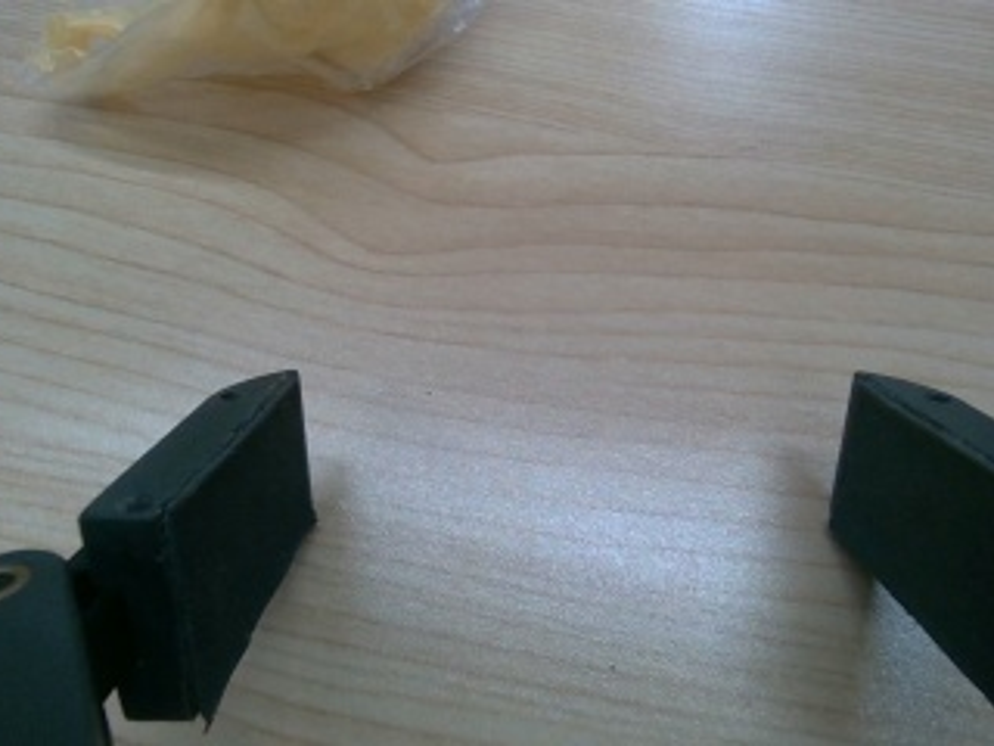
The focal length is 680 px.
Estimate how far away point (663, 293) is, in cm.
12.3
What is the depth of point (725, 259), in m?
0.127
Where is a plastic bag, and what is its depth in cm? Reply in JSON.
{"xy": [349, 41], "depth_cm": 13.8}
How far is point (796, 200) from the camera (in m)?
0.133
